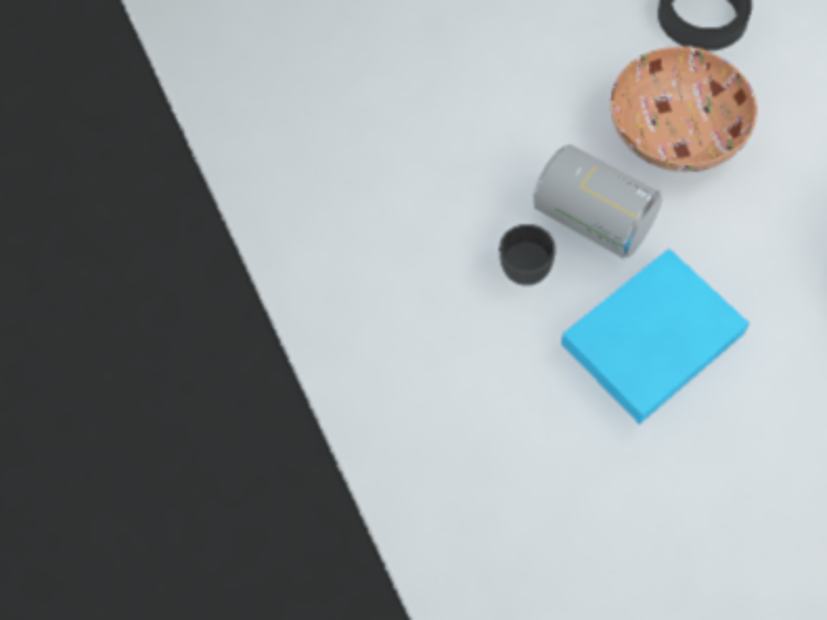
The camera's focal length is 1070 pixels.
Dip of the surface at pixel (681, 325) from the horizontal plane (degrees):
0
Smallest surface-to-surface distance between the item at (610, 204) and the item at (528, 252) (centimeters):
1.7
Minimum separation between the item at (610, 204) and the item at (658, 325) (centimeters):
1.9
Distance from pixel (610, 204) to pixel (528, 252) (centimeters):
10.2
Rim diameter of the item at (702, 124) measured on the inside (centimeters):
14.5
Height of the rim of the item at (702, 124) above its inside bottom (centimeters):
4.3
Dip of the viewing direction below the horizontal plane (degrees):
64
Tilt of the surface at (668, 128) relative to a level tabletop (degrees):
0
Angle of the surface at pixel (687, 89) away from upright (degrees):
58
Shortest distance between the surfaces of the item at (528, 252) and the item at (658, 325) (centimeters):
6.0
